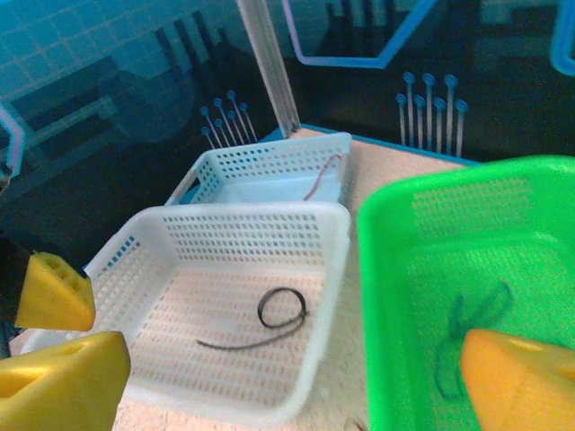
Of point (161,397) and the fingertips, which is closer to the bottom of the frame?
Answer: Point (161,397).
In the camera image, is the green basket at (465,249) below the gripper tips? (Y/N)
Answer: N.
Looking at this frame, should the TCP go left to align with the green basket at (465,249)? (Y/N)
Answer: N.
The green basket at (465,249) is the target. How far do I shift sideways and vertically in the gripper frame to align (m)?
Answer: 0.223 metres right and 0.160 metres down.
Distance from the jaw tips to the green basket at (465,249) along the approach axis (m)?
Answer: Approx. 0.316 metres.
